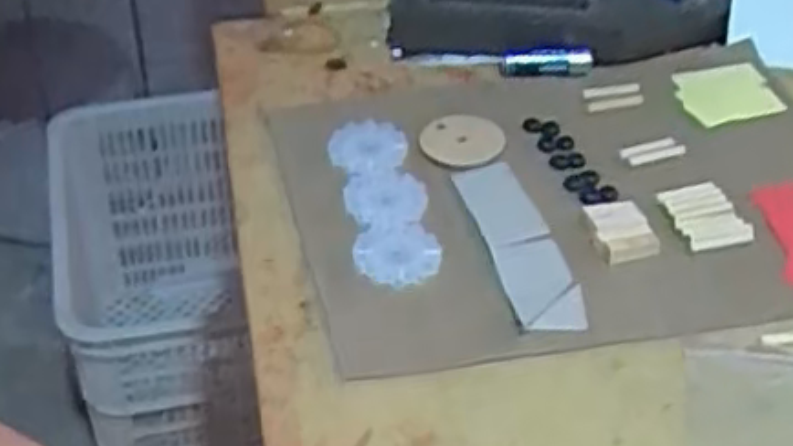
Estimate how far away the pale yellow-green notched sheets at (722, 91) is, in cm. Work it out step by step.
Edge pixels: (672, 75), (786, 109)
True size ≈ 6.5 cm
Size in pixels = sqrt((786 - 672)^2 + (109 - 75)^2) = 119 px
Focal length ≈ 1070 px
Depth = focal length * true size / size in pixels = 1070 * 6.5 / 119 = 58.4 cm
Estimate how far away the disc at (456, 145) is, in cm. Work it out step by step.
Edge pixels: (418, 142), (506, 142)
True size ≈ 4.5 cm
Size in pixels = 506 - 418 = 88 px
Depth = focal length * true size / size in pixels = 1070 * 4.5 / 88 = 54.7 cm
